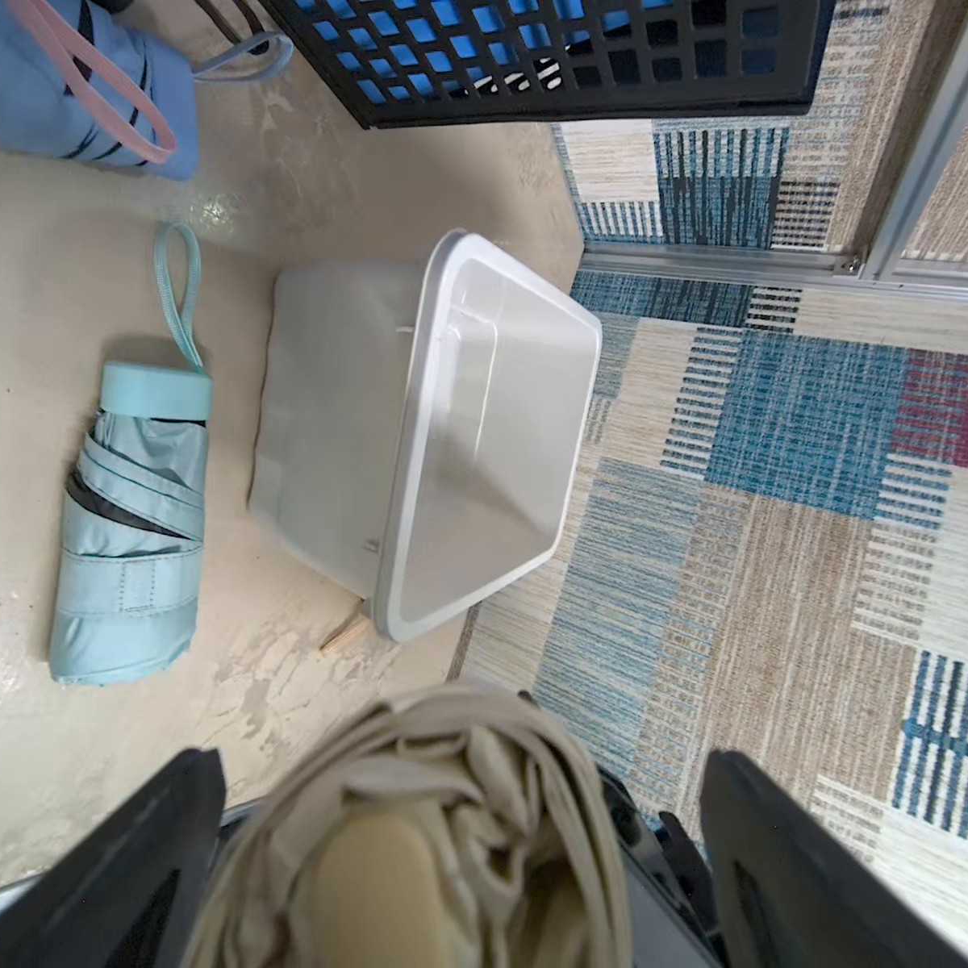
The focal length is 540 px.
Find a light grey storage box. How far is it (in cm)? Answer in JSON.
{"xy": [415, 469], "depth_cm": 27.4}
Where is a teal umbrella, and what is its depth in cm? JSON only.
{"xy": [135, 528], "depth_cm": 27.4}
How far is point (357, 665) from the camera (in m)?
0.53
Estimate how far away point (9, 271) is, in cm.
23.4
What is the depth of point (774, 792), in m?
0.08
